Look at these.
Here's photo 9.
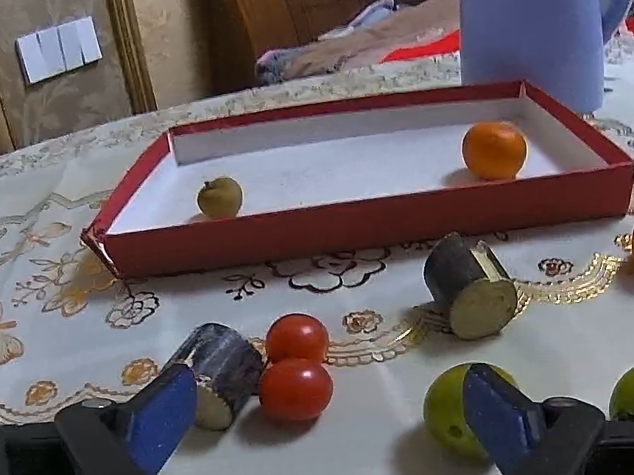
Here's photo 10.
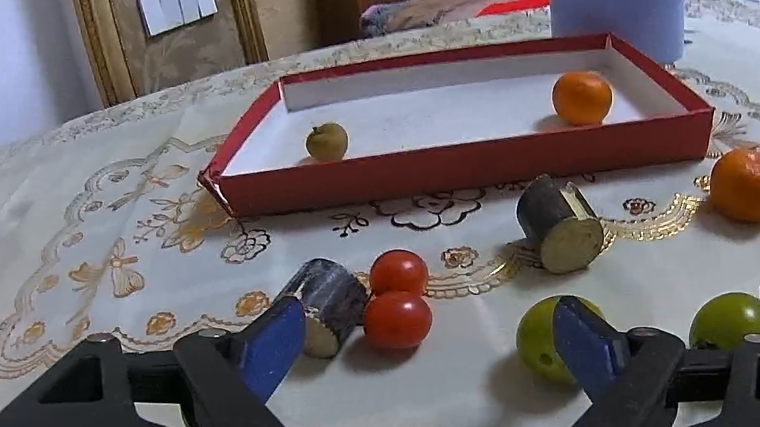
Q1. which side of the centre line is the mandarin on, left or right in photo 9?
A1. right

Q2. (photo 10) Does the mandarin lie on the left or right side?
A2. right

